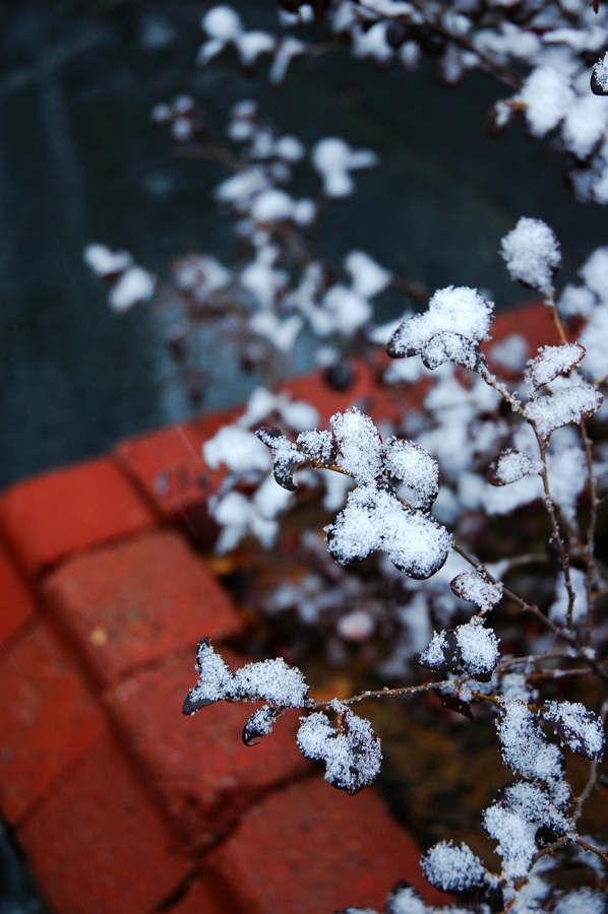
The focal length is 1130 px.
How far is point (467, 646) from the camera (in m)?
0.373
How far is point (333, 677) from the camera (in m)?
0.660
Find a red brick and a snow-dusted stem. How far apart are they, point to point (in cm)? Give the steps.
Red brick: pixel (200, 748), depth ~ 55.2 cm
Snow-dusted stem: pixel (555, 530), depth ~ 39.9 cm
Offset in the image plane ~ 18.2 cm
Depth offset = 55.2 - 39.9 = 15.3 cm
Total distance = sqrt(offset in the image plane**2 + depth offset**2) = sqrt(18.2**2 + 15.3**2) = 23.8 cm
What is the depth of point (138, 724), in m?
0.565
